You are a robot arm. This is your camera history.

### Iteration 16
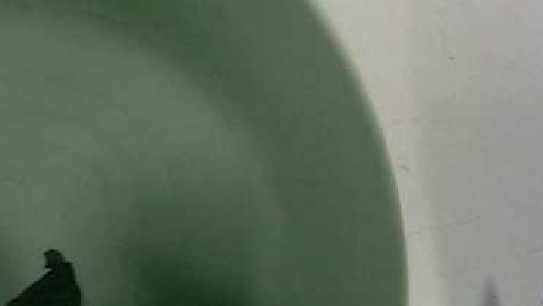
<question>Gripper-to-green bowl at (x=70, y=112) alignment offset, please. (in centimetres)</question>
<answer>It needs 4.5 centimeters left and 2.1 centimeters up.</answer>

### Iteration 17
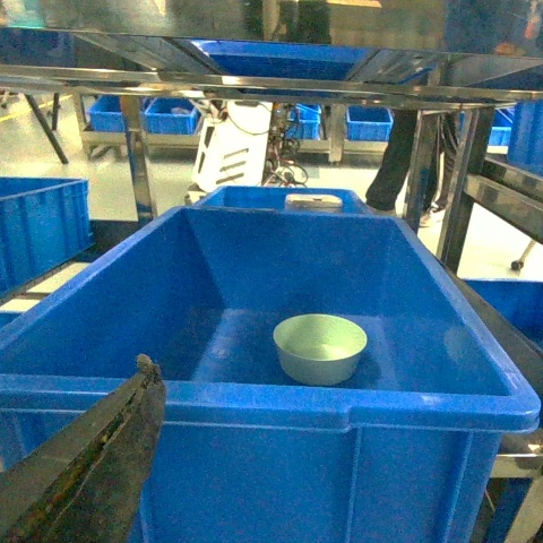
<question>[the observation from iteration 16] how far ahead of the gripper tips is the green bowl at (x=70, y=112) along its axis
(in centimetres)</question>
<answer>2.3 centimeters or so.</answer>
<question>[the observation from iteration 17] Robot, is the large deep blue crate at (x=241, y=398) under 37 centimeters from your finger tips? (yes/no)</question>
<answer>Yes.</answer>
